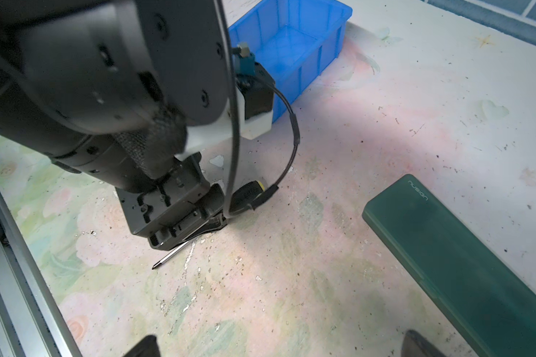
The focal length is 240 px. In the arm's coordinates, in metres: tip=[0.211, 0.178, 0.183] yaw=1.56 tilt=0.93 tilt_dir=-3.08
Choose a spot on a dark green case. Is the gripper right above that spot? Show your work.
Dark green case: pixel (515, 333)
Spot straight below the gripper: (290, 336)
Offset right in the image ≈ 0.200 m
Offset up in the image ≈ 0.004 m
Image right, in the arm's axes = (cos(yaw), sin(yaw)) = (cos(1.56), sin(1.56)) = (0.011, 1.000)
Image up, in the arm's axes = (-sin(yaw), cos(yaw)) = (-1.000, 0.011)
Move = offset right · image right + offset up · image up = 0.200 · (0.011, 1.000) + 0.004 · (-1.000, 0.011) = (-0.002, 0.200) m
Goal = tip + move = (0.211, 0.178) + (-0.002, 0.200) = (0.209, 0.378) m
Distance to move = √((-0.002)² + 0.200²) = 0.200 m
Lined up (within 0.02 m)? 0.200 ≥ 0.02, so no
